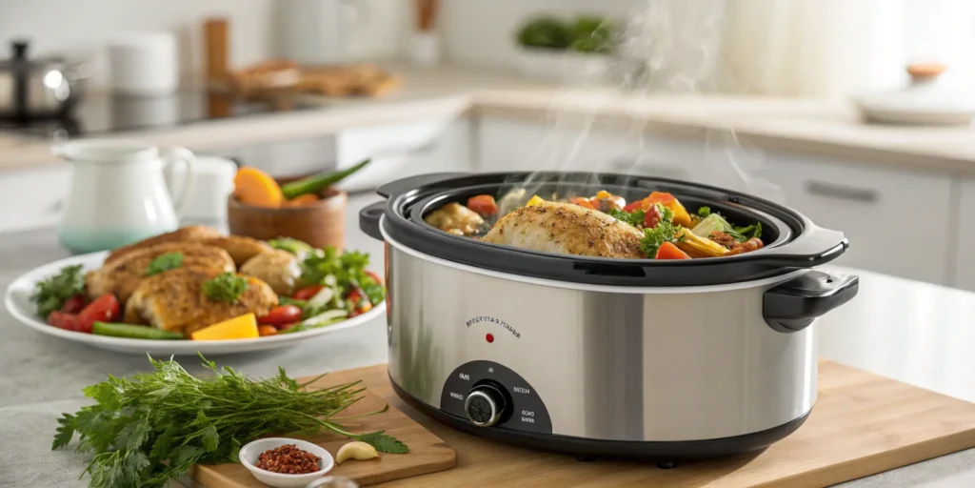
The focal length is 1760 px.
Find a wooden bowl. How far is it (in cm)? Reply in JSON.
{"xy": [292, 220], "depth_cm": 201.0}
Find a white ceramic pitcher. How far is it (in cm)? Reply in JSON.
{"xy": [120, 193], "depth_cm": 200.7}
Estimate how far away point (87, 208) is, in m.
2.009
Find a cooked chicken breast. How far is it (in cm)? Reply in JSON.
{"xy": [567, 232], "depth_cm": 145.4}
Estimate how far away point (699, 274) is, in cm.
136.5
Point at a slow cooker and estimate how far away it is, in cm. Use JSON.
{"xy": [606, 328], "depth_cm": 138.4}
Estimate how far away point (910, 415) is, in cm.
154.6
